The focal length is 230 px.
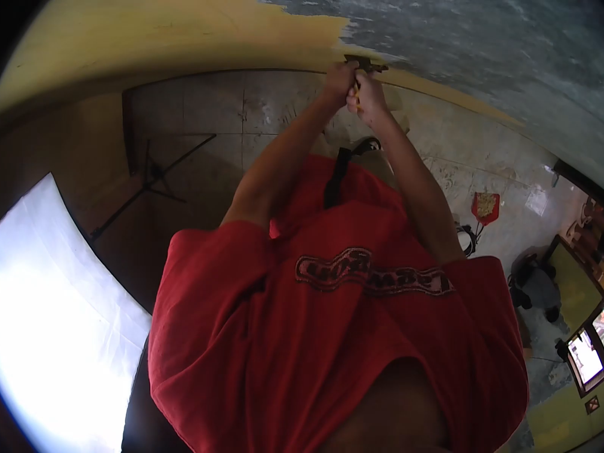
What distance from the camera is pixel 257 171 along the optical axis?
366 mm

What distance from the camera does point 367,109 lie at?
382mm

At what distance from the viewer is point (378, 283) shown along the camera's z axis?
243 millimetres

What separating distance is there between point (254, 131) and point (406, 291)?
1232mm

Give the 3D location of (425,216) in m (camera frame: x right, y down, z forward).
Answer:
(0.203, -0.017, 0.345)

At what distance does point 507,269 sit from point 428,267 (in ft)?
7.99

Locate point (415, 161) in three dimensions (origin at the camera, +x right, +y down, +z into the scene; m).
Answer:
(0.194, -0.114, 0.355)

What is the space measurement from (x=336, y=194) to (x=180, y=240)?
0.24m

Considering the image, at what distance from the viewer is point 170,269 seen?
24.4 centimetres

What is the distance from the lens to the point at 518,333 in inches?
6.64

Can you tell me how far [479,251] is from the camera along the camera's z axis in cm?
156.5

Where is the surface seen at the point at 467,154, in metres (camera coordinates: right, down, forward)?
(1.065, -0.482, 1.178)

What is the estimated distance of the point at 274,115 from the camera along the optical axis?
1188 millimetres

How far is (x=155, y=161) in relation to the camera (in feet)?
3.94

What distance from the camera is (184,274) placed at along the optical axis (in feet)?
0.74

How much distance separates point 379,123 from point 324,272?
0.976 feet

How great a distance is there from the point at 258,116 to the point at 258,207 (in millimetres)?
1045
